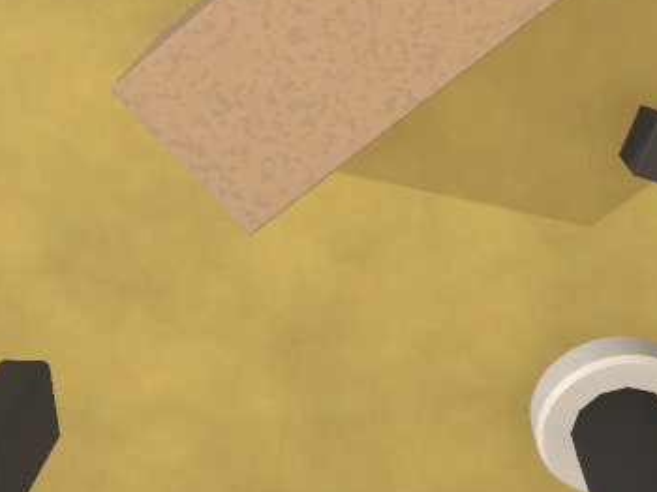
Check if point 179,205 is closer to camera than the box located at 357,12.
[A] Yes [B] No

B

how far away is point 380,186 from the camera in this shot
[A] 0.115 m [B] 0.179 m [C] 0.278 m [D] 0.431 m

D

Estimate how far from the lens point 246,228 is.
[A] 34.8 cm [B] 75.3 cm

A

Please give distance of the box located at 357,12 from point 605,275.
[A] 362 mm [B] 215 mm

B

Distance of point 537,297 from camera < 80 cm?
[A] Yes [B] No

A

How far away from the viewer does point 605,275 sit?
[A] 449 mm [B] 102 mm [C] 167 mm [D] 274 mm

A

